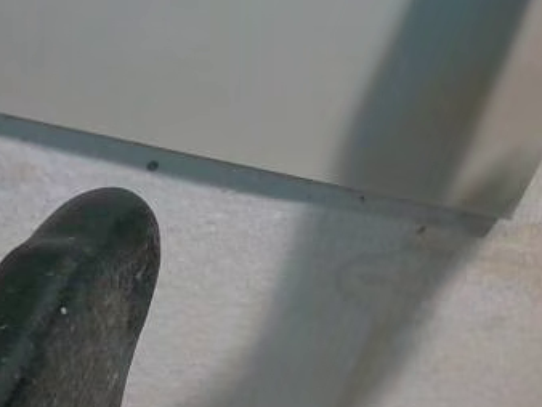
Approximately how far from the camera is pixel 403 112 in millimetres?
239

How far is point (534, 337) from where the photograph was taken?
332 millimetres

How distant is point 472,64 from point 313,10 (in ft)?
0.22

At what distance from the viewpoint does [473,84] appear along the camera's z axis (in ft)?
0.79

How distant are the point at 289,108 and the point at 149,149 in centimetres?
5.0

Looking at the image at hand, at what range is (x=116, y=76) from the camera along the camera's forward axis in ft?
0.68

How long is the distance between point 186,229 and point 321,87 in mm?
73

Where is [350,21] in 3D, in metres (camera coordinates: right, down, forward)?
(0.027, -0.061, 0.215)

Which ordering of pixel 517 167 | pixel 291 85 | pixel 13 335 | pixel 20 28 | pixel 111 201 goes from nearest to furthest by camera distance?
pixel 13 335, pixel 111 201, pixel 20 28, pixel 291 85, pixel 517 167

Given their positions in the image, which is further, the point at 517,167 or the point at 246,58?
the point at 517,167

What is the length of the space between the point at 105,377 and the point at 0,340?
21mm

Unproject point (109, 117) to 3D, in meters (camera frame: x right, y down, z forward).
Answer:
(-0.052, -0.028, 0.215)

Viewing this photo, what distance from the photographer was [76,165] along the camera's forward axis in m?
0.22

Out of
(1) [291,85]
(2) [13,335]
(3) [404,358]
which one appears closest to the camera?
(2) [13,335]

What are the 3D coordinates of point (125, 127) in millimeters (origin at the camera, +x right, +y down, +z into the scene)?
(-47, -25, 218)

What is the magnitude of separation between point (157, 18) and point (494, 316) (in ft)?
0.71

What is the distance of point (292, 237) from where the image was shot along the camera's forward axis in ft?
0.85

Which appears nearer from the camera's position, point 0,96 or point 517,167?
point 0,96

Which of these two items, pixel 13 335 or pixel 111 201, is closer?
pixel 13 335

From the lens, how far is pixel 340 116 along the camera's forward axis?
23.4 centimetres

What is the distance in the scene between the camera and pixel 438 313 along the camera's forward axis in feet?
1.00

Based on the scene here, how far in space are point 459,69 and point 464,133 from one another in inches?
1.11

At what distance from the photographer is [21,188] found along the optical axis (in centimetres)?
22.2
